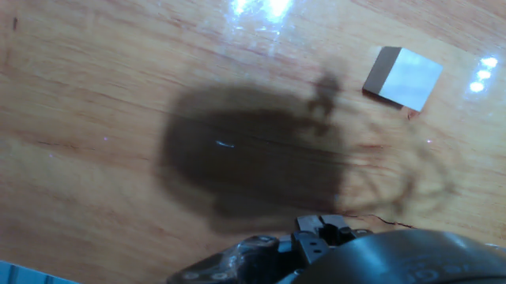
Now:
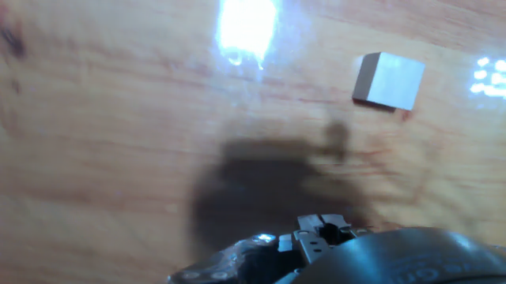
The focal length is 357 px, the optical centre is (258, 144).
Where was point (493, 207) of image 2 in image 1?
[477, 215]
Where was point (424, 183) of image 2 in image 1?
[416, 183]
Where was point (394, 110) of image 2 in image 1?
[402, 107]
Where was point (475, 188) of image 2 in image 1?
[464, 194]
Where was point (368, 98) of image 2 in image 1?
[380, 93]
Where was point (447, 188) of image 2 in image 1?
[437, 191]
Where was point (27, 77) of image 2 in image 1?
[28, 15]
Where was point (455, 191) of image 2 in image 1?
[444, 194]
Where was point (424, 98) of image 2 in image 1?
[434, 99]
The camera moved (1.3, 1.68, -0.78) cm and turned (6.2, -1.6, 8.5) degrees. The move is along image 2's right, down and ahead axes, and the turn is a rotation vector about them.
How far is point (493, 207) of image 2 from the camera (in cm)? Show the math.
Match in image 1: (477, 215)
Lens distortion: small
Corrected for the turn = (477, 215) rotated by (-6.2, 1.6, -8.5) degrees = (508, 222)
Shift in x = 508 - 493 = 15 px
Pixels from centre = 508 - 258 = 250 px
Depth = (focal length × move right - pixels from centre × move ahead) / shift = (357 × 1.3 - 250 × (-0.78)) / 15 = (464.1 - (-195)) / 15 = 659.1 / 15 = 43.9 cm
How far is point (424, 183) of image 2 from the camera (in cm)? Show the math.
Match in image 1: (416, 183)
Lens distortion: small
Corrected for the turn = (416, 183) rotated by (-6.2, 1.6, -8.5) degrees = (438, 198)
Shift in y = 198 - 183 = 15 px
Pixels from centre = 198 - 144 = 54 px
Depth = (focal length × move down - pixels from centre × move ahead) / shift = (357 × 1.68 - 54 × (-0.78)) / 15 = (599.76 - (-42.12)) / 15 = 641.88 / 15 = 42.8 cm
